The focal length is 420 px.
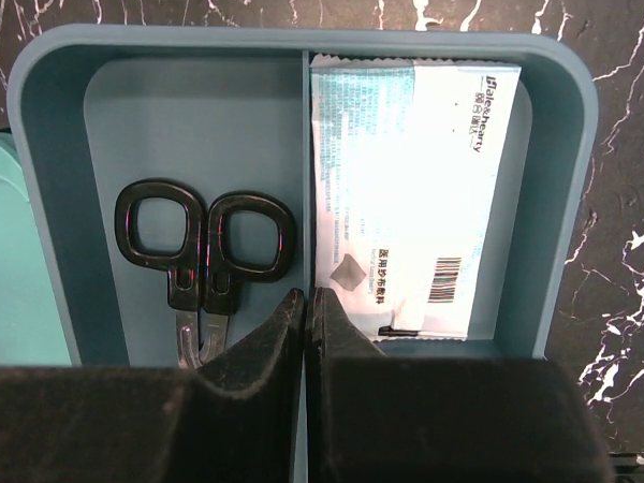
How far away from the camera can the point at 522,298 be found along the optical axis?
138mm

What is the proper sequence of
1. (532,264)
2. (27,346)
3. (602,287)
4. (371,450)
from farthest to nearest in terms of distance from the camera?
1. (602,287)
2. (27,346)
3. (532,264)
4. (371,450)

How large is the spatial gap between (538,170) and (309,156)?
0.069 m

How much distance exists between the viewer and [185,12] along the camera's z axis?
0.819ft

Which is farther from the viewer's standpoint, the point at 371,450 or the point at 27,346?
the point at 27,346

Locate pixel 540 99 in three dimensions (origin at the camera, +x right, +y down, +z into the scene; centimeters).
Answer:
(6.2, -4.0, 11.8)

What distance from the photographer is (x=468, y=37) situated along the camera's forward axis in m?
0.101

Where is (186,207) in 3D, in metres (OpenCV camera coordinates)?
(-0.044, -0.011, 0.138)

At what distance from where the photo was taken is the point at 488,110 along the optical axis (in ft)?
0.366

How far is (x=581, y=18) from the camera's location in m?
0.244

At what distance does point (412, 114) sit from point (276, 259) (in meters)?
0.065

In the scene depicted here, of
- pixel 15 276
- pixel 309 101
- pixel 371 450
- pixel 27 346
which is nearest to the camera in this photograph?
pixel 371 450

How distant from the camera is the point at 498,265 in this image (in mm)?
145

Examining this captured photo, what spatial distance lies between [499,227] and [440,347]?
0.167 feet

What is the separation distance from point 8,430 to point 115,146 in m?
0.120

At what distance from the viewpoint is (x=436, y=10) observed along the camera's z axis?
0.804ft

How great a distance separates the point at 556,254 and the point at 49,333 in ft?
0.829

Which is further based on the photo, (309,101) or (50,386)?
(309,101)

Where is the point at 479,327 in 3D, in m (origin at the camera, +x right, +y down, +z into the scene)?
(0.060, 0.033, 0.159)

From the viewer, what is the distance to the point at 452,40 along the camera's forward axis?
101 millimetres

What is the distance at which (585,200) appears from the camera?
285 mm

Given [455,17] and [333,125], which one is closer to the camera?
[333,125]
